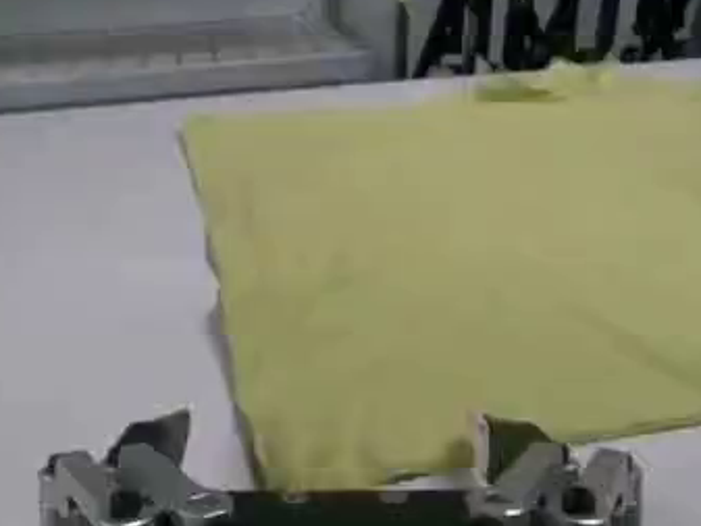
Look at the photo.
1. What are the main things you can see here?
Yellow-green cloth, white table, metal gripper jaws
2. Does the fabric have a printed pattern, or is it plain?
The visible fabric is a plain yellow-green with a few faint creases.
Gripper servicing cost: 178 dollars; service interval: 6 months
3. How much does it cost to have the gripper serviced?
Servicing the gripper costs 178 dollars.
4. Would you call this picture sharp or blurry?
Blurry
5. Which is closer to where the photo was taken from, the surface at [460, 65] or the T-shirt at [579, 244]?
The T-shirt at [579, 244]
